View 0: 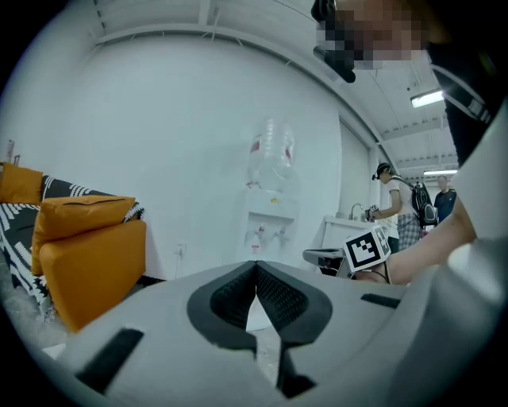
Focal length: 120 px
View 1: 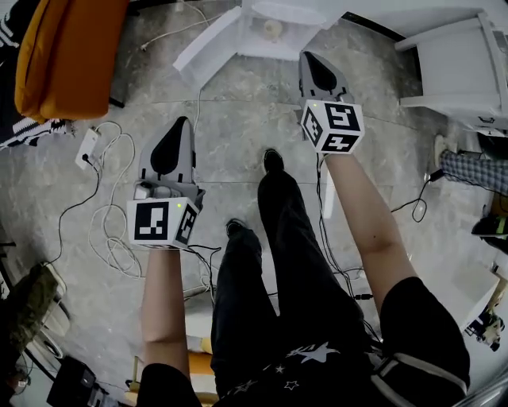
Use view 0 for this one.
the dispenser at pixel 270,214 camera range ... 21.2 inches
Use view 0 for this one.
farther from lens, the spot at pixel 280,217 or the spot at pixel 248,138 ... the spot at pixel 248,138
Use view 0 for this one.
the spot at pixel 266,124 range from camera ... 25.0 inches
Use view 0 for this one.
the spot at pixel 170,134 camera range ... 27.3 inches
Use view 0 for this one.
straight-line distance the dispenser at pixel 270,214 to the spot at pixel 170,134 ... 34.8 inches
